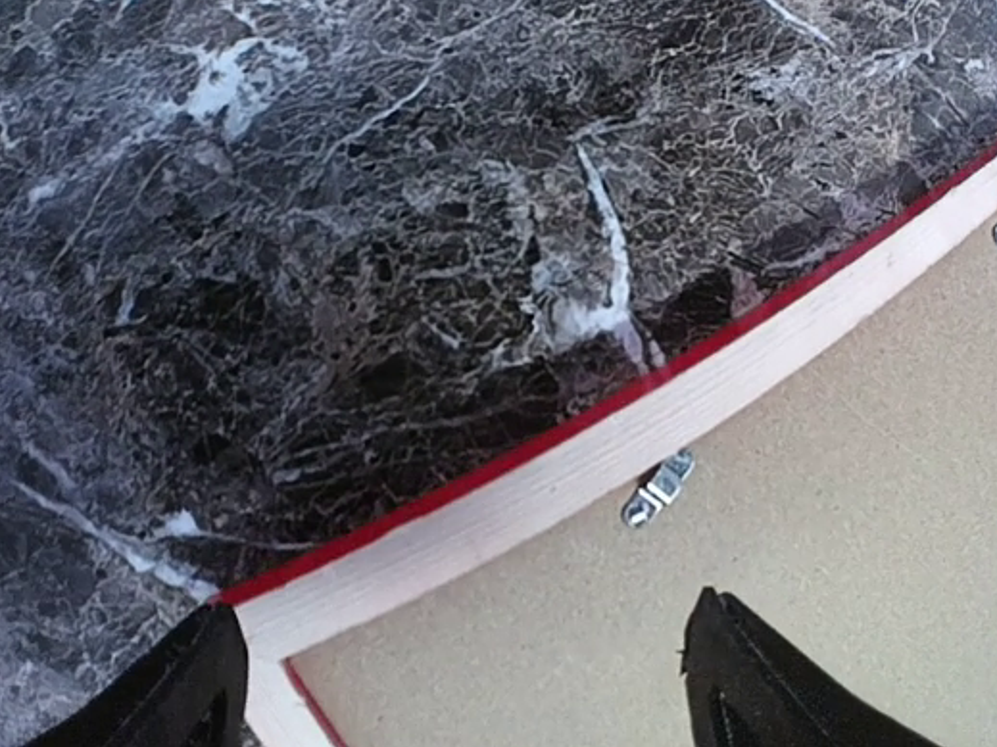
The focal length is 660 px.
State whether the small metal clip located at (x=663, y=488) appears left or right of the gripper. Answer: Right.
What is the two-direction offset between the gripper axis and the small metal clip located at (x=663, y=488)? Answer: Right: 5.2cm / down: 2.6cm.
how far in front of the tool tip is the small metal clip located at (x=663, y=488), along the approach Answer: 6.4cm.
